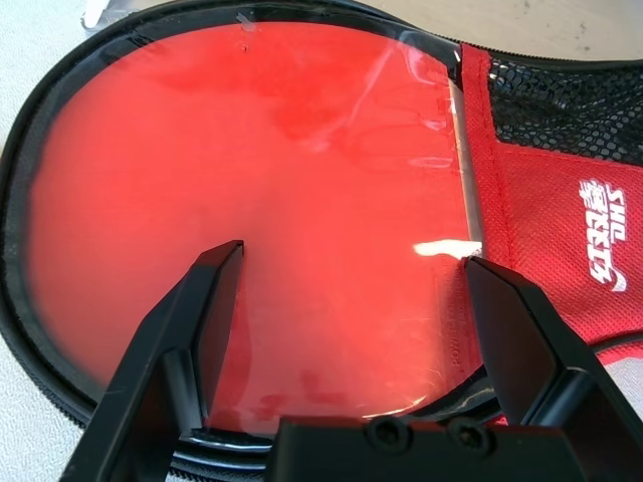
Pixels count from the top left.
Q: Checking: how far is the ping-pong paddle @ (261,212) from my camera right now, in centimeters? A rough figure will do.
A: 15 cm.
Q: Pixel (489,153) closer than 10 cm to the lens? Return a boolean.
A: False
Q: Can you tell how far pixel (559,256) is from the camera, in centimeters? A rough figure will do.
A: 13 cm.
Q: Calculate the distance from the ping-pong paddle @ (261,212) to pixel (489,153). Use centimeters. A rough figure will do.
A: 9 cm.
